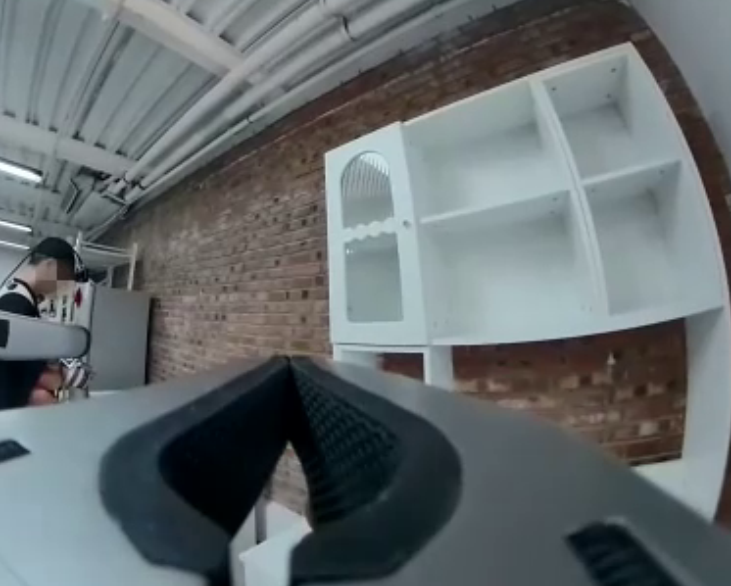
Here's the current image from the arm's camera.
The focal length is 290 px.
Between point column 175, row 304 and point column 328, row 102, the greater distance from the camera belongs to point column 175, row 304.
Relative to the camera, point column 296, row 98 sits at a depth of 1.41 m.
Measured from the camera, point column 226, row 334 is 1.65 m away.
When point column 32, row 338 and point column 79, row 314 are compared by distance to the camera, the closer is point column 32, row 338.
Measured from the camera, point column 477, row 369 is 1.01 m away.
